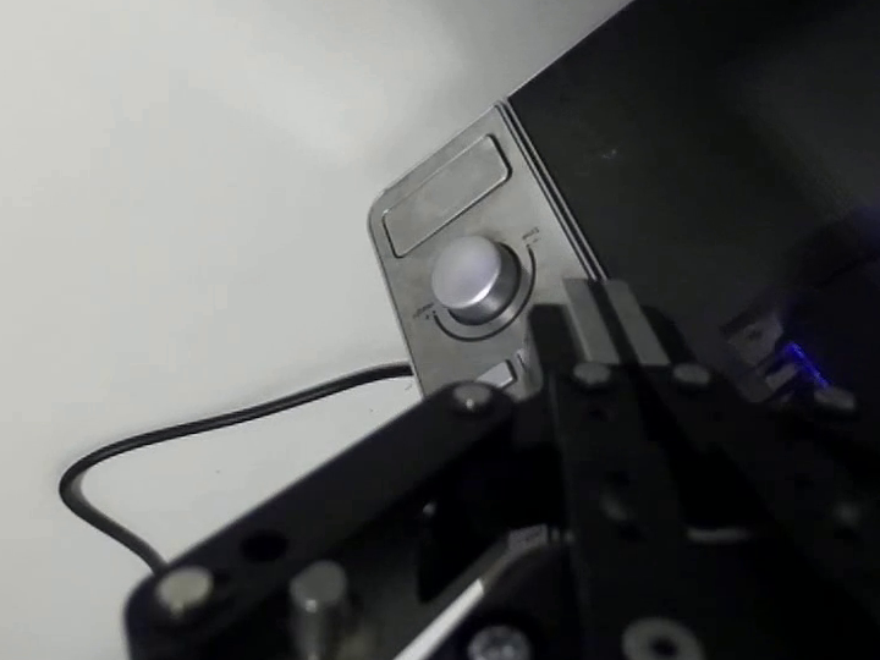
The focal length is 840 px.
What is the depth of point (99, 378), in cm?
42.5
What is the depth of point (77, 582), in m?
0.574
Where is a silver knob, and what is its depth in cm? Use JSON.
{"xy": [474, 278], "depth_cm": 29.9}
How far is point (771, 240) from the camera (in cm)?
25.4
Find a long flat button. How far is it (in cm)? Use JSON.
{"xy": [446, 196], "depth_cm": 34.0}
